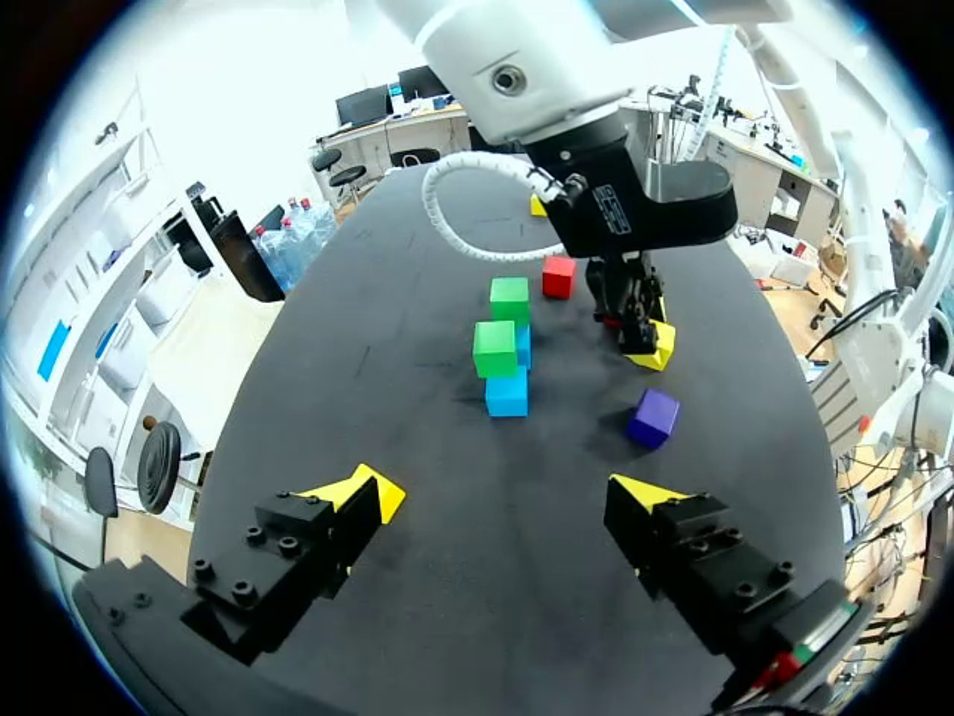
Query: Which edge should a side-to-side scan start from, right or left, if the purple cube at <650, 425> is meant to come after the green cube at <495, 336>?
Result: left
Query: Adding atmospheric haze in post, where far objects fade toward gray, which of the red cube at <558, 267> or the purple cube at <650, 425> would keep more of its original color?
Result: the purple cube
Query: Reading the picture upward from its lower edge, which comes last, the blue cube at <504, 394> or the red cube at <558, 267>?
Result: the red cube
Query: Suppose the purple cube at <650, 425> and the green cube at <495, 336> swapped positions. From the camera's view, which side of the purple cube at <650, 425> would the green cube at <495, 336> sit on, right or left?
Result: right
